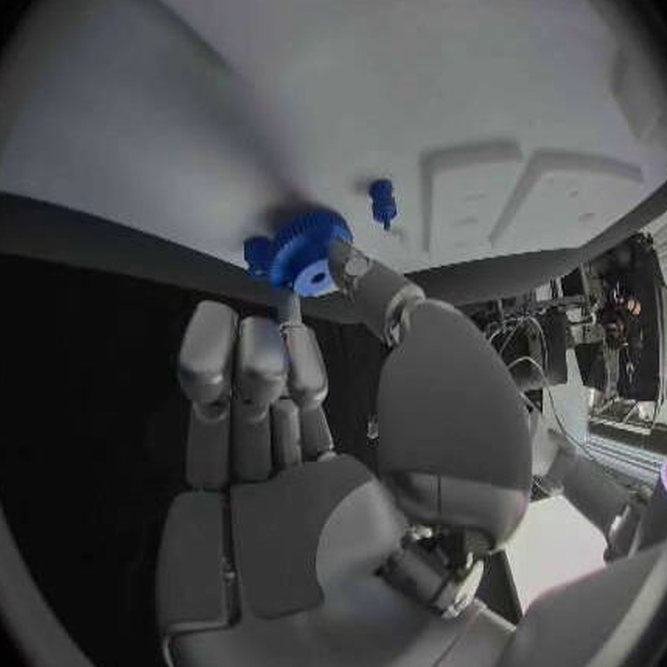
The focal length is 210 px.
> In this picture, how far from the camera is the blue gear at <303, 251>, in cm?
About 12.8 cm.
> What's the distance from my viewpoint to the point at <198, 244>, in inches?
It's roughly 5.3 in from the lens.
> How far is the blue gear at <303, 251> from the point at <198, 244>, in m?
About 0.084 m apart.
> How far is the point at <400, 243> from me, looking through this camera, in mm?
Looks like 178 mm.
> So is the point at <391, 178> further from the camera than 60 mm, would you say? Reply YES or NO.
YES
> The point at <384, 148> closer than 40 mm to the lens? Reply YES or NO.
NO
